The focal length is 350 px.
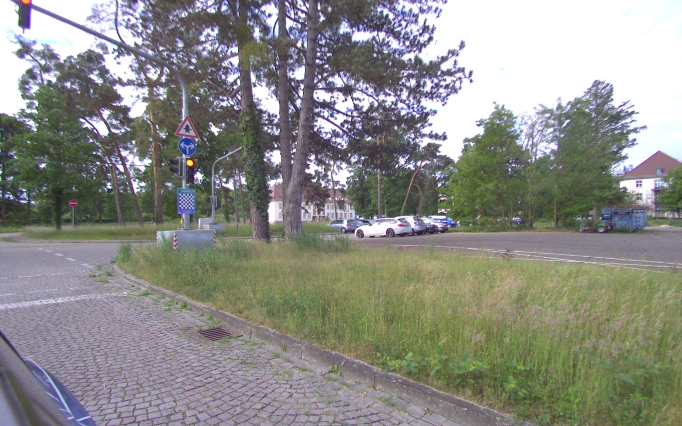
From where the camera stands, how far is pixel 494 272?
6960 millimetres

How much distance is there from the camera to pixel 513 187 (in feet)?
96.0

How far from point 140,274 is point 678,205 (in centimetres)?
9531

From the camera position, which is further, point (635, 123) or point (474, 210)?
point (635, 123)

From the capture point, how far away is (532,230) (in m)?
28.2

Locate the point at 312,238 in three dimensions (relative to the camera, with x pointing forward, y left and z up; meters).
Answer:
(12.17, 0.81, -0.87)

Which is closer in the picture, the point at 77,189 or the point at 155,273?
the point at 155,273

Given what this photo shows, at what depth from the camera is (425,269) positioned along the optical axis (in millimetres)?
7513

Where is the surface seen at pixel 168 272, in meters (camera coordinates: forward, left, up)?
(8.13, 3.83, -1.34)

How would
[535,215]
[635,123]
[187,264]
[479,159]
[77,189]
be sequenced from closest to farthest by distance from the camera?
[187,264]
[535,215]
[479,159]
[77,189]
[635,123]

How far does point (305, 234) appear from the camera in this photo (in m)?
12.9

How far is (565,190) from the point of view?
90.7 feet

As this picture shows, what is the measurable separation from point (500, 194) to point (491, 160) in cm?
345

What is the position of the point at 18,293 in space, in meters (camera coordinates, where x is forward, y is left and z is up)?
(7.57, 6.78, -1.70)

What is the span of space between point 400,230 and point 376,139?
25.5 feet

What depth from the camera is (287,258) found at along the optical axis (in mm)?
10536

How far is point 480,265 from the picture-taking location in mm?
7161

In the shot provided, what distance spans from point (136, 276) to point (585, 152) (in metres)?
31.5

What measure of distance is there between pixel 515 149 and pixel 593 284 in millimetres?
24909

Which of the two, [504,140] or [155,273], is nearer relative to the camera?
[155,273]

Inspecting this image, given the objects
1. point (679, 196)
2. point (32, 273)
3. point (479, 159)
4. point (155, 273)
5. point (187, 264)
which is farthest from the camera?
point (679, 196)

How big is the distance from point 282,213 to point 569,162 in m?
20.8

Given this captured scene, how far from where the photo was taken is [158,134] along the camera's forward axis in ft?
113
